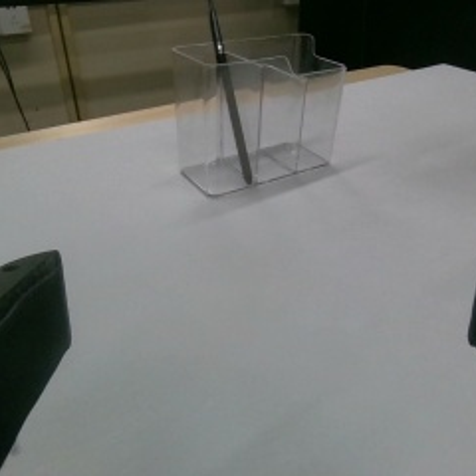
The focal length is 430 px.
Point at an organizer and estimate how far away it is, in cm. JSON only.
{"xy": [286, 82], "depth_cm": 31.4}
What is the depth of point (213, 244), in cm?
28.9
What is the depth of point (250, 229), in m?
0.304
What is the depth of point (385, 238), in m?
0.296
